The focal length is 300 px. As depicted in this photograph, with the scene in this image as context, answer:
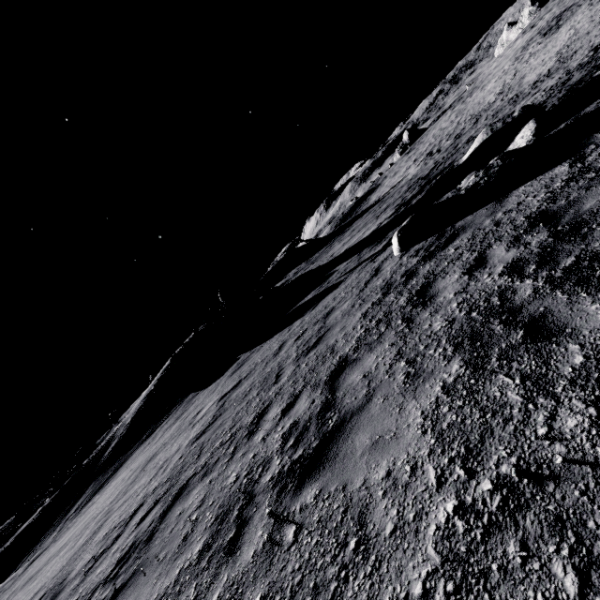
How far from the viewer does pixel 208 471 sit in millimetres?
5988

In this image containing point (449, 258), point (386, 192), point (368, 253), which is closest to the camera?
point (449, 258)

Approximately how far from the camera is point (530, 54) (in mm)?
38781

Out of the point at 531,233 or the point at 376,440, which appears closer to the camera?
the point at 376,440

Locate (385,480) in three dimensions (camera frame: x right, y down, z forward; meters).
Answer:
(0.80, 1.68, 2.79)

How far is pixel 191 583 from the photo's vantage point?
3.58 meters

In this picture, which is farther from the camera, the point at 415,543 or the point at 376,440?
the point at 376,440

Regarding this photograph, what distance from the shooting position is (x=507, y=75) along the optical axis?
41.3m

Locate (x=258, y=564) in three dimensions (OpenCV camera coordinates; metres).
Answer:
(-0.43, 2.71, 3.07)

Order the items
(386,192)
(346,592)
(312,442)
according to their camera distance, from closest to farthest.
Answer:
(346,592) → (312,442) → (386,192)

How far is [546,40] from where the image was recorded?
36.8m

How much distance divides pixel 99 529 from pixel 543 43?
59364 millimetres

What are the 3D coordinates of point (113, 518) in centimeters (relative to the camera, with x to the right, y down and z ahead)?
(-504, 593, 812)

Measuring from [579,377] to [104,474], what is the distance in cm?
2011

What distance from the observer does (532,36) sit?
53188 millimetres

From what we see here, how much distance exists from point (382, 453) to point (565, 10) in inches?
2739

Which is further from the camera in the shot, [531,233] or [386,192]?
[386,192]

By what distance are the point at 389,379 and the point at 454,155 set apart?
26602 millimetres

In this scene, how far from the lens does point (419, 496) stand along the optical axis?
7.97 feet

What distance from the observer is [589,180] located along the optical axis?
4.76 m

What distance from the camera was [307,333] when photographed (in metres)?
9.34

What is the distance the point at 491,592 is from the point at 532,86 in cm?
3363

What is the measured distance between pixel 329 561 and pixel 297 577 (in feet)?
1.18
